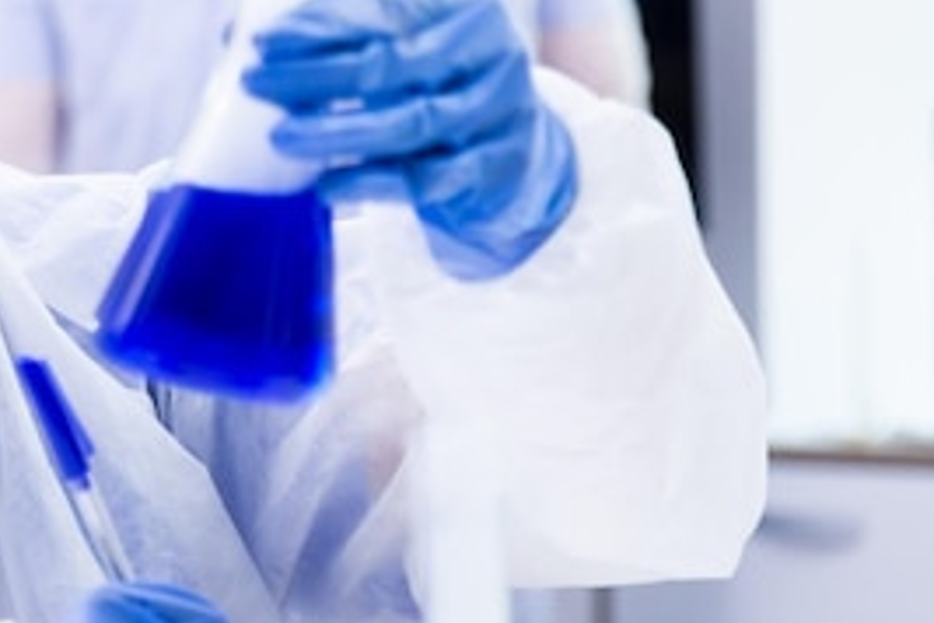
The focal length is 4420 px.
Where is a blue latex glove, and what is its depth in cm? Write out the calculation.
Pixel: (421, 117)
Opposite edges: (288, 12), (561, 222)
Apparent size = sqrt((561 - 288)^2 + (222 - 12)^2) = 344 px
Actual size ≈ 14.6 cm
Distance from the camera = focal length * actual size / apparent size = 4420 * 14.6 / 344 = 187.6 cm
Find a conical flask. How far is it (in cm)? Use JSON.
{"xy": [232, 239], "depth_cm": 188.9}
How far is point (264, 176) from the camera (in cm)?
187.5
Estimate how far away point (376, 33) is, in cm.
183.8
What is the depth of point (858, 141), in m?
4.054
